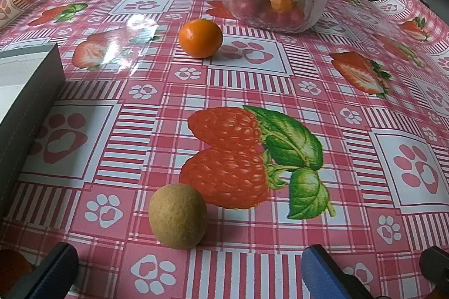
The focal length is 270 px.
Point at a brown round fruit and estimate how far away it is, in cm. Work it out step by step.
Position in the image: (177, 216)
Endpoints: (178, 183), (178, 249)
Span in the image = 249 - 183 = 66 px
Physical span ≈ 2.7 cm
Distance from the camera = focal length × physical span / span in the image = 270 × 2.7 / 66 = 11.0 cm
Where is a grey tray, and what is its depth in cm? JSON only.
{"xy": [21, 114], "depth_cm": 13.4}
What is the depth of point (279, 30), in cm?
24.8
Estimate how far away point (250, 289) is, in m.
0.104
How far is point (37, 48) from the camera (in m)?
0.168
